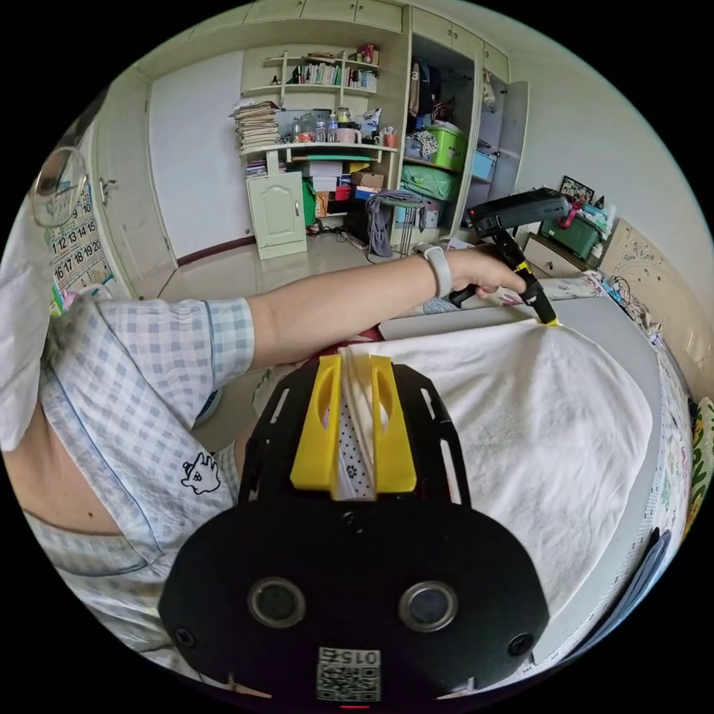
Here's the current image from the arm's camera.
The camera sees the spot at pixel (471, 198) at a depth of 206.7 cm.
The spot at pixel (468, 266) and the spot at pixel (471, 198) sit about 311.0 cm from each other.
The picture puts the spot at pixel (358, 242) at a depth of 205.2 cm.
A string stretched from the spot at pixel (276, 462) to the spot at pixel (362, 224) would measure 236.3 cm.
The spot at pixel (221, 444) is at a depth of 78.7 cm.
The spot at pixel (318, 350) appears at a camera distance of 23.4 cm.
Between the spot at pixel (362, 224) and the spot at pixel (276, 462), the one lying at greater depth is the spot at pixel (362, 224).
The range from the camera to the spot at pixel (468, 266) is 21.6 cm.
